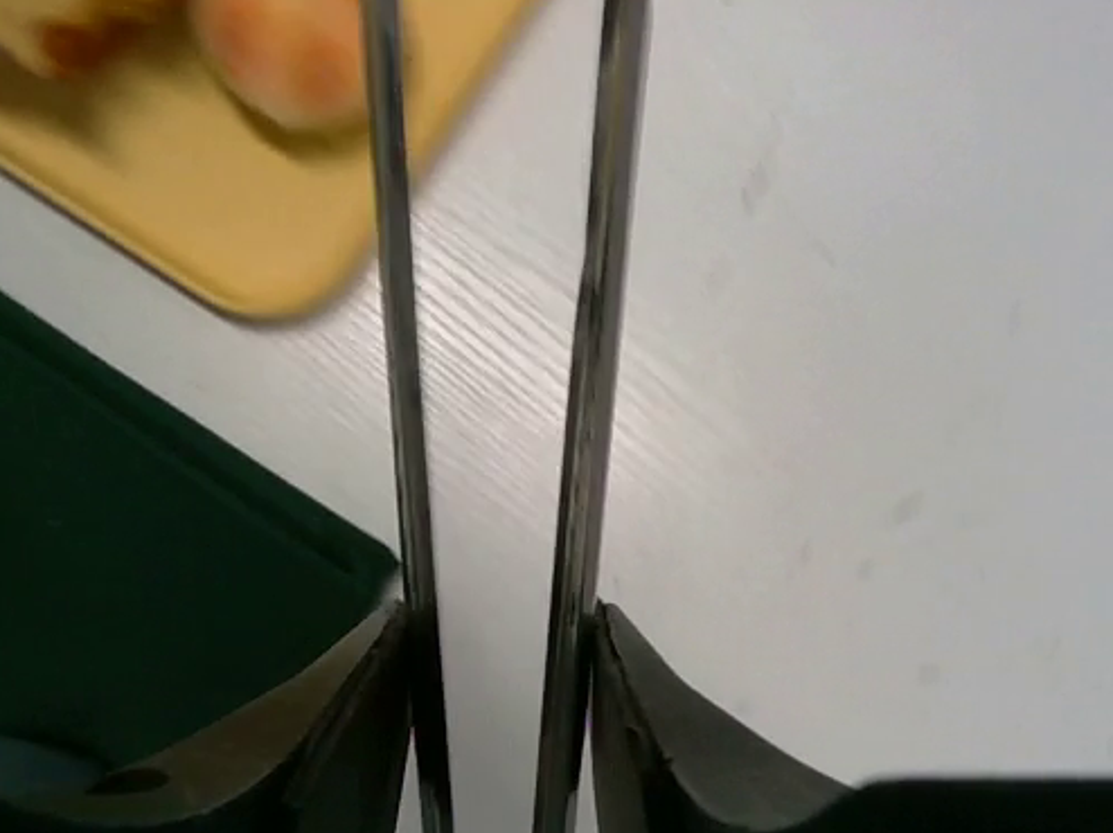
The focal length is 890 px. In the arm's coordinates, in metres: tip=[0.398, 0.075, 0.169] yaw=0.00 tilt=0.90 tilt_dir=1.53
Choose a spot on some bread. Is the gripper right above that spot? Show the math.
Bread: pixel (59, 21)
Going straight down, the gripper lands at: (494, 578)
Error right in the image: about -0.130 m
Error up in the image: about 0.164 m
Image right, in the arm's axes = (cos(yaw), sin(yaw)) = (cos(0.00), sin(0.00)) = (1.000, 0.000)
Image up, in the arm's axes = (-sin(yaw), cos(yaw)) = (0.000, 1.000)
Move = error right * image right + error up * image up = -0.130 * (1.000, 0.000) + 0.164 * (0.000, 1.000) = (-0.130, 0.164) m
Goal = tip + move = (0.398, 0.075) + (-0.130, 0.164) = (0.268, 0.239) m
Distance to move = sqrt((-0.130)^2 + 0.164^2) = 0.209 m
Lined up (within 0.02 m)? 0.209 >= 0.02, so no
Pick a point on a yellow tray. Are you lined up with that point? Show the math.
Yellow tray: pixel (145, 151)
Going straight down, the gripper lands at: (494, 578)
Error right in the image: about -0.118 m
Error up in the image: about 0.142 m
Image right, in the arm's axes = (cos(yaw), sin(yaw)) = (cos(0.00), sin(0.00)) = (1.000, 0.000)
Image up, in the arm's axes = (-sin(yaw), cos(yaw)) = (0.000, 1.000)
Move = error right * image right + error up * image up = -0.118 * (1.000, 0.000) + 0.142 * (0.000, 1.000) = (-0.118, 0.142) m
Goal = tip + move = (0.398, 0.075) + (-0.118, 0.142) = (0.280, 0.217) m
Distance to move = sqrt((-0.118)^2 + 0.142^2) = 0.185 m
Lined up (within 0.02 m)? 0.185 >= 0.02, so no
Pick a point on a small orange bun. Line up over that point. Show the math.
Small orange bun: pixel (280, 32)
Going straight down, the gripper lands at: (494, 578)
Error right in the image: about -0.066 m
Error up in the image: about 0.163 m
Image right, in the arm's axes = (cos(yaw), sin(yaw)) = (cos(0.00), sin(0.00)) = (1.000, 0.000)
Image up, in the arm's axes = (-sin(yaw), cos(yaw)) = (0.000, 1.000)
Move = error right * image right + error up * image up = -0.066 * (1.000, 0.000) + 0.163 * (0.000, 1.000) = (-0.066, 0.163) m
Goal = tip + move = (0.398, 0.075) + (-0.066, 0.163) = (0.332, 0.238) m
Distance to move = sqrt((-0.066)^2 + 0.163^2) = 0.176 m
Lined up to begin with (within 0.02 m)? 0.176 >= 0.02, so no
